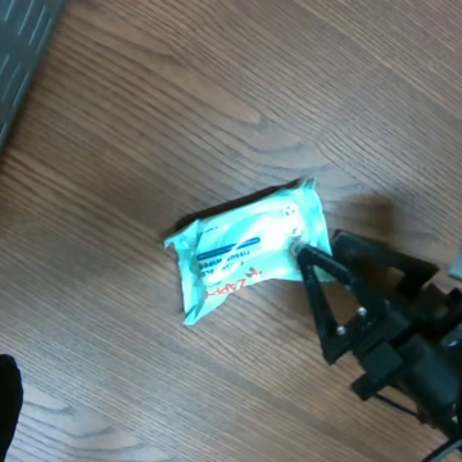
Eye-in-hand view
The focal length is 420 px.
the teal packet offset from fingertips along pointing direction (mm): 209
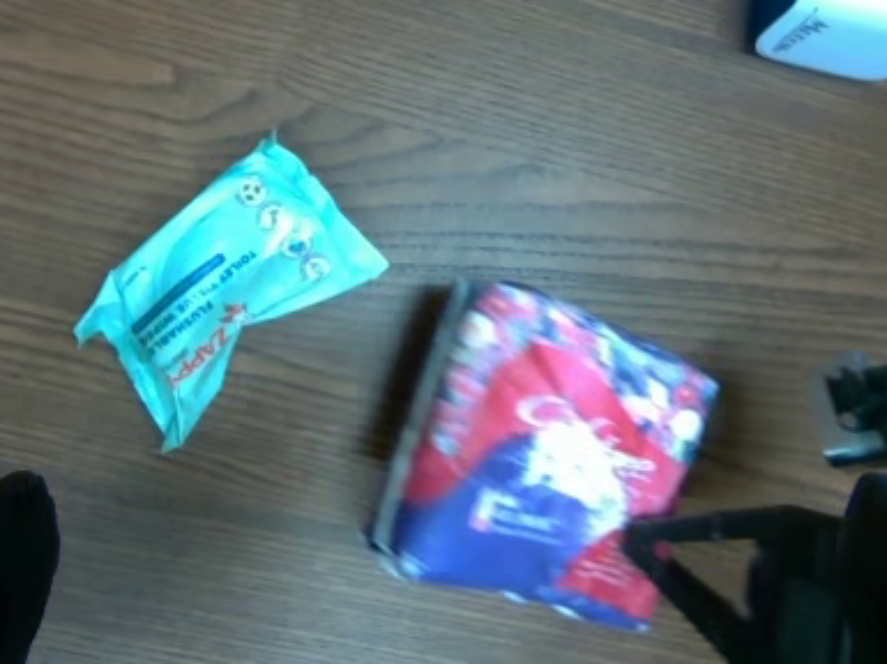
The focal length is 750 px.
the teal packet offset from fingertips along pointing direction (mm): 224
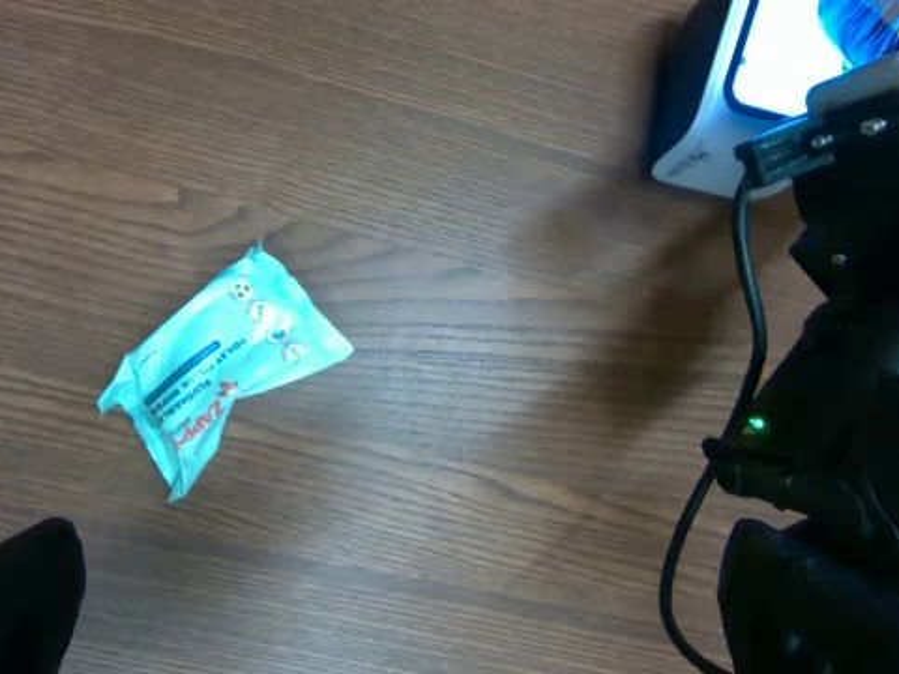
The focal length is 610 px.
the teal packet offset from fingertips along pointing direction (mm): 224
